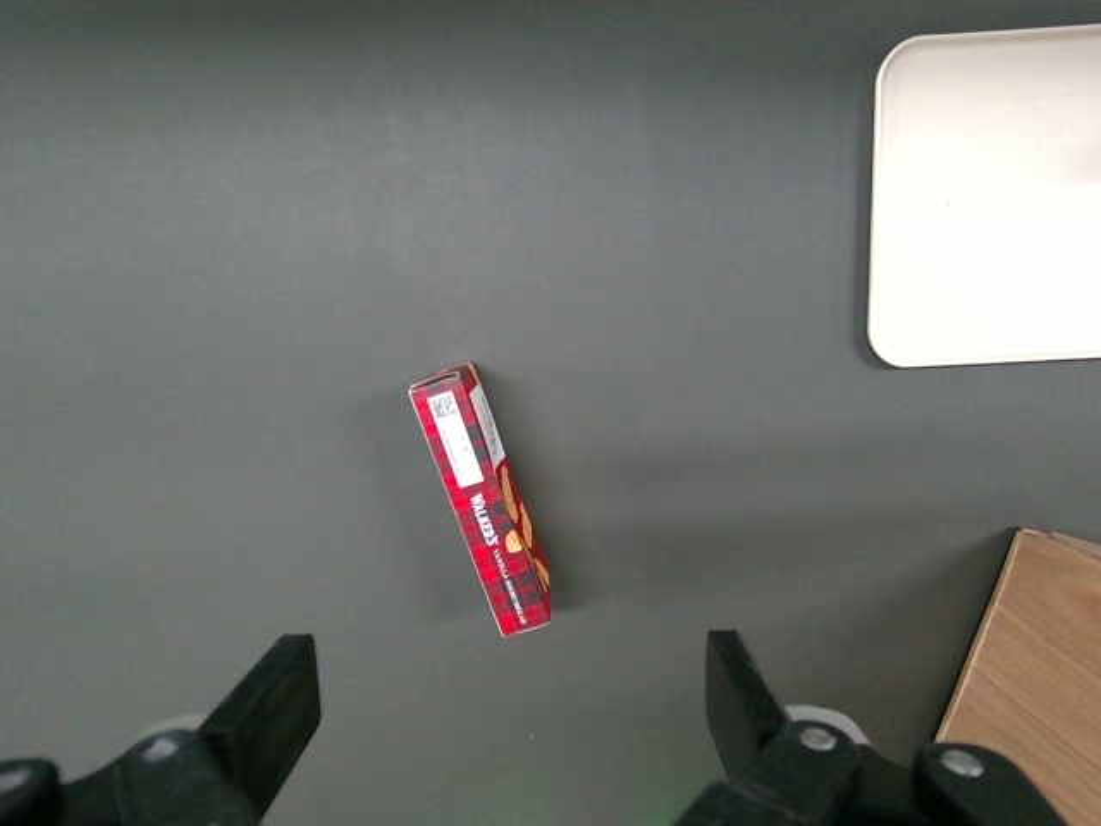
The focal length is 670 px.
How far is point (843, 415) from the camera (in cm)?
59.6
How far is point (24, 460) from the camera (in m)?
0.61
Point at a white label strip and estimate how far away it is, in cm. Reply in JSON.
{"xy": [444, 412], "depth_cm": 50.0}
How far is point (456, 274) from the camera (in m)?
0.58
